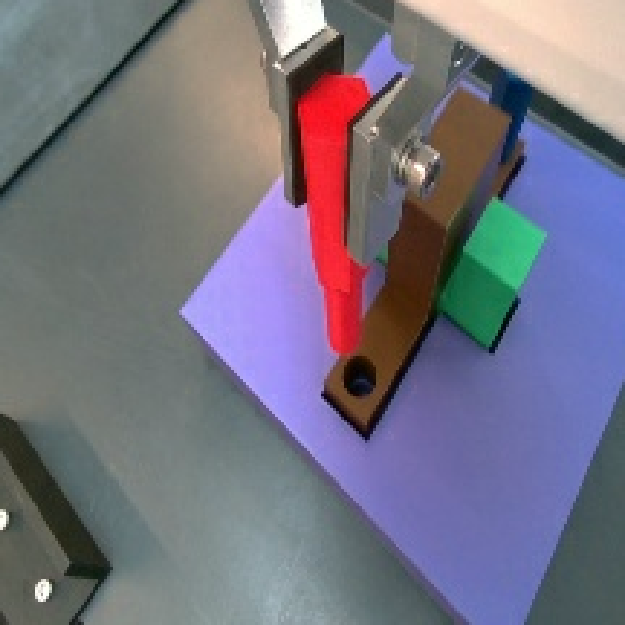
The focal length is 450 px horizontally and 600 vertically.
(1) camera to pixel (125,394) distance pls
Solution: 13.1 inches
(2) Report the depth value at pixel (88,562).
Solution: 10.6 inches
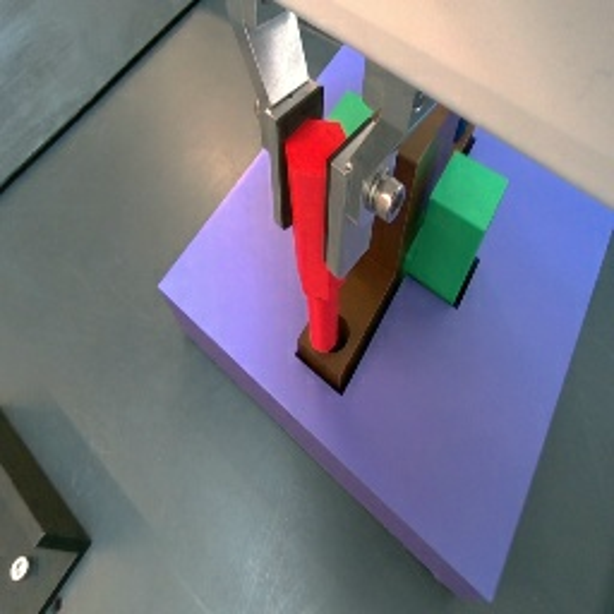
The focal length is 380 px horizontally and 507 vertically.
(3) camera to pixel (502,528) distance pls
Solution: 7.2 inches
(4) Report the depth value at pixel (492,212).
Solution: 7.3 inches
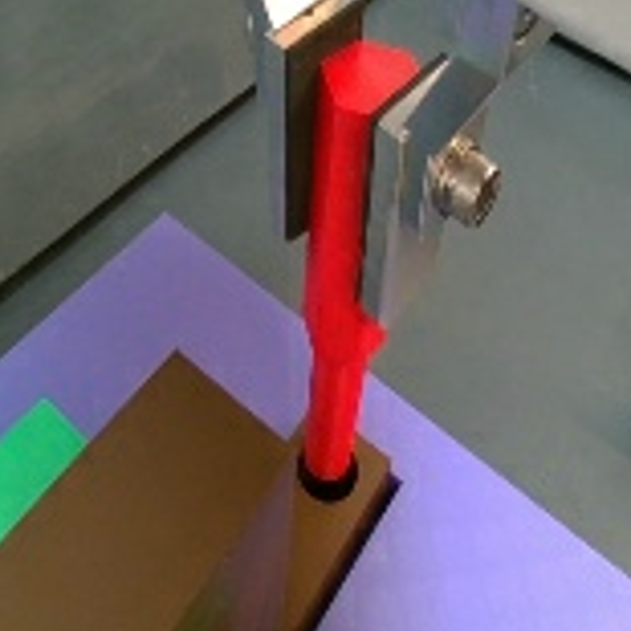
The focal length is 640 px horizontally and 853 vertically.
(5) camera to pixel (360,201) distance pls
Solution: 5.2 inches
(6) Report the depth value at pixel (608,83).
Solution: 18.7 inches
